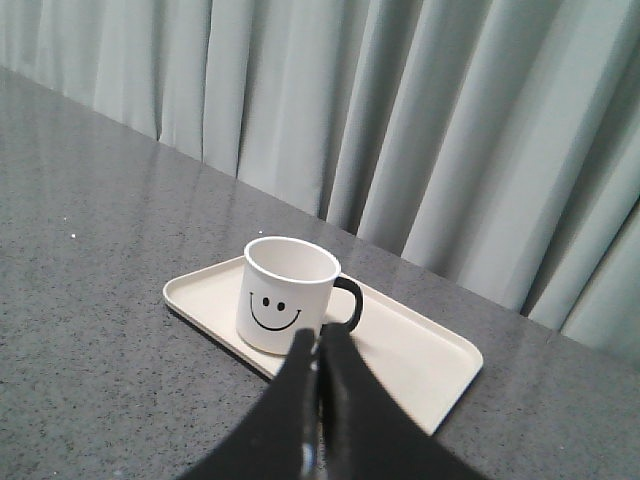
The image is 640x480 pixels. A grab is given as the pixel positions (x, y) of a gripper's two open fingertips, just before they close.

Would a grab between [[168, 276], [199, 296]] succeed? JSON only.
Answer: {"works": true}

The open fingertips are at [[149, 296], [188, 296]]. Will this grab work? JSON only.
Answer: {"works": true}

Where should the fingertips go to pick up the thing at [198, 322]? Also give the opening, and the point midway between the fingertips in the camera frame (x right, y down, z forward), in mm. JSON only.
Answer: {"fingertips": [[143, 313], [192, 295]], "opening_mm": 61, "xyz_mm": [-152, 77, 508]}

